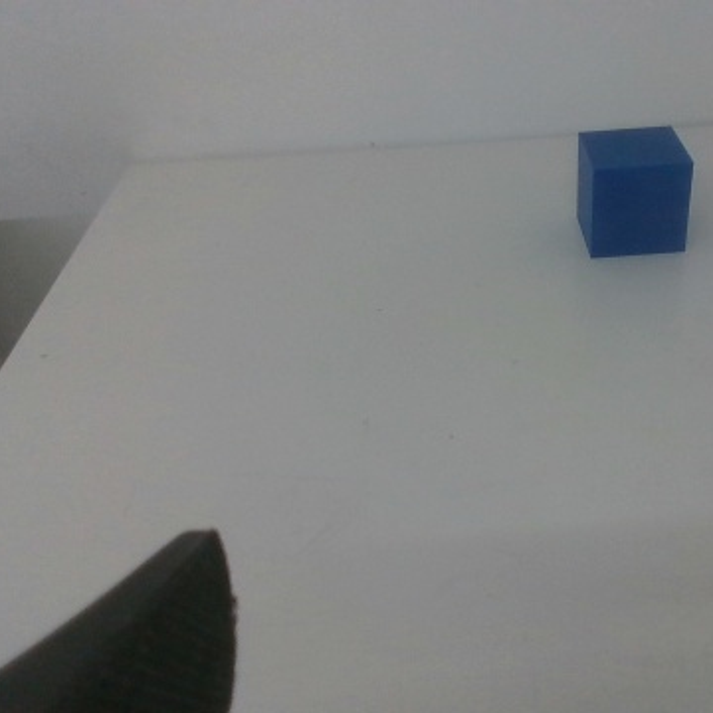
Q1. How far am I from the blue cube, measured at the fingertips?
[A] 14 inches
[B] 133 inches
[C] 30 inches
[D] 63 inches
A1. [A] 14 inches

